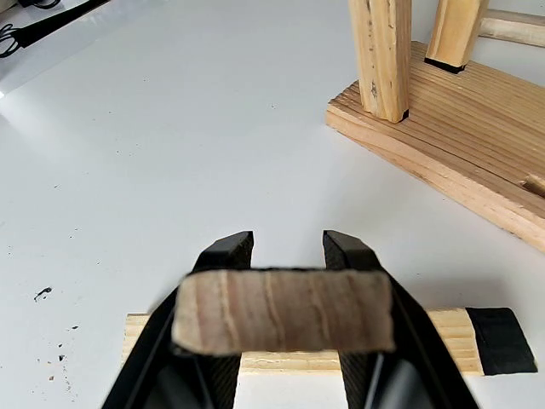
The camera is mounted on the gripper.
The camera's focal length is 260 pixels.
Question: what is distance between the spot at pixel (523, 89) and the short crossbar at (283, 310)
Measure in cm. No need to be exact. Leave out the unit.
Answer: 31

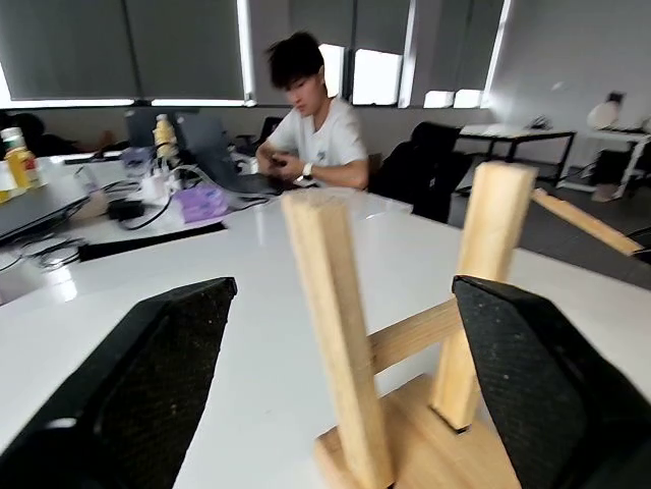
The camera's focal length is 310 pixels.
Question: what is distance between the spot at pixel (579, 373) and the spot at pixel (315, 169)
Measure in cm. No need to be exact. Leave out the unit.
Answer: 108

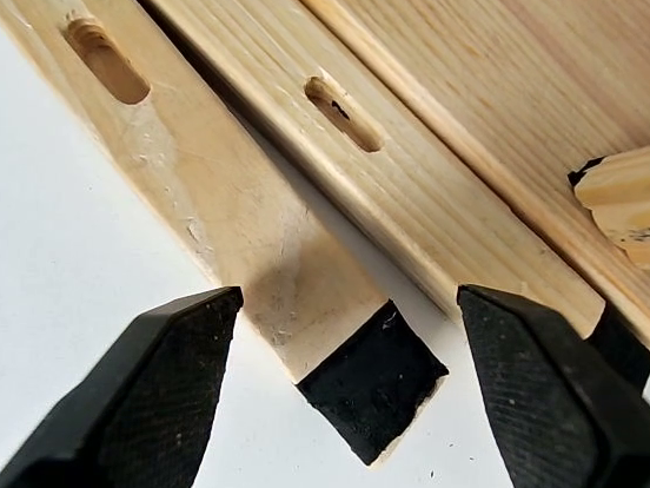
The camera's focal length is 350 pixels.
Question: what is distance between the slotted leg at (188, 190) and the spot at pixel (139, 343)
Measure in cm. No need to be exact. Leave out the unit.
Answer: 5

